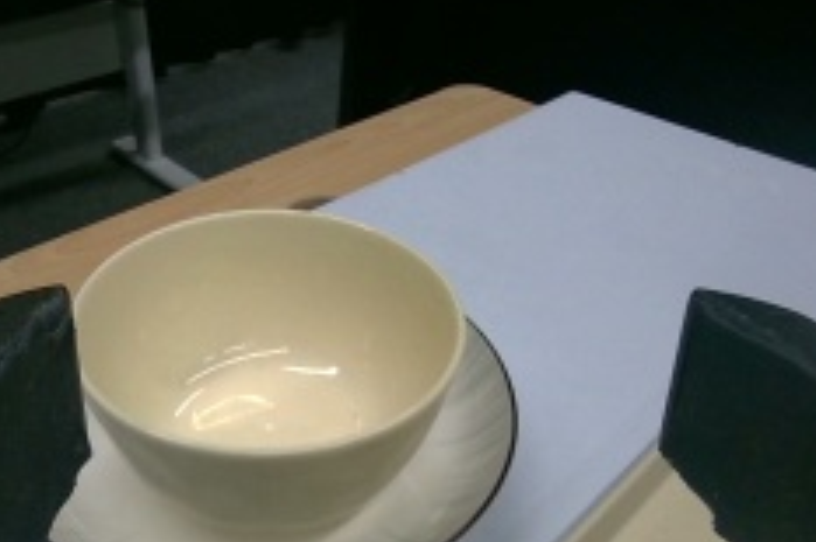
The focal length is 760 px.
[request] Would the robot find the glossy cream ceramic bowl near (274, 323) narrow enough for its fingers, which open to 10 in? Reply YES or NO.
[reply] YES.
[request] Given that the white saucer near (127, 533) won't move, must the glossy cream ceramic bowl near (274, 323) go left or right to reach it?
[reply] left
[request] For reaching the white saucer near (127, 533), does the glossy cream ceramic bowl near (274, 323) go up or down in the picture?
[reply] down
